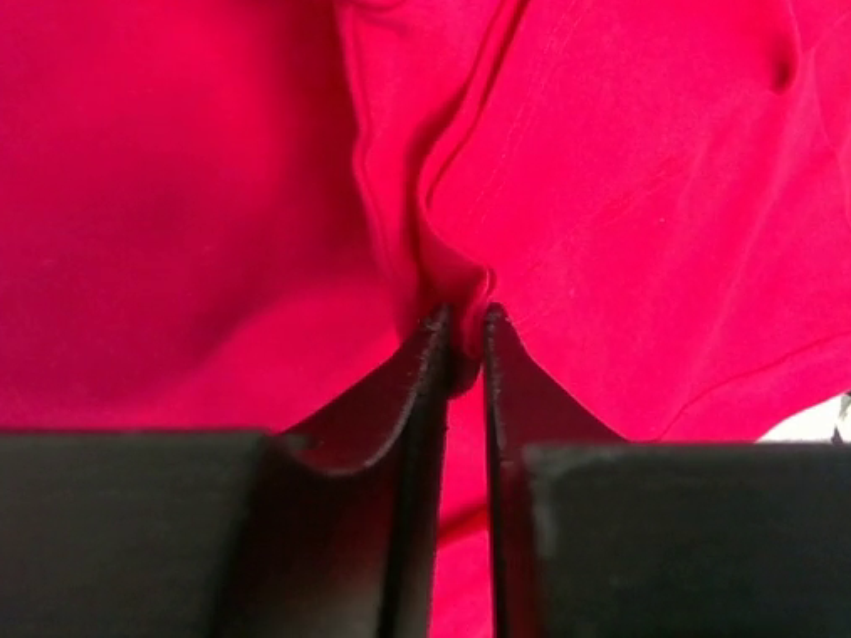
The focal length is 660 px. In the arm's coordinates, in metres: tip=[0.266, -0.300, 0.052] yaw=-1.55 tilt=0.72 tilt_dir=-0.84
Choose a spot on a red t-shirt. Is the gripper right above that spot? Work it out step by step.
Red t-shirt: pixel (655, 135)
Spot straight below the gripper: (453, 341)
Gap right in the image ~ 0.090 m
Gap up in the image ~ 0.031 m
Image right, in the arm's axes = (cos(yaw), sin(yaw)) = (cos(-1.55), sin(-1.55)) = (0.021, -1.000)
Image up, in the arm's axes = (-sin(yaw), cos(yaw)) = (1.000, 0.021)
Move = gap right * image right + gap up * image up = 0.090 * (0.021, -1.000) + 0.031 * (1.000, 0.021) = (0.033, -0.089) m
New position = tip + move = (0.266, -0.300) + (0.033, -0.089) = (0.299, -0.389) m
Length of the move = sqrt(0.033**2 + (-0.089)**2) = 0.095 m
Lined up (within 0.02 m)? 0.095 >= 0.02, so no
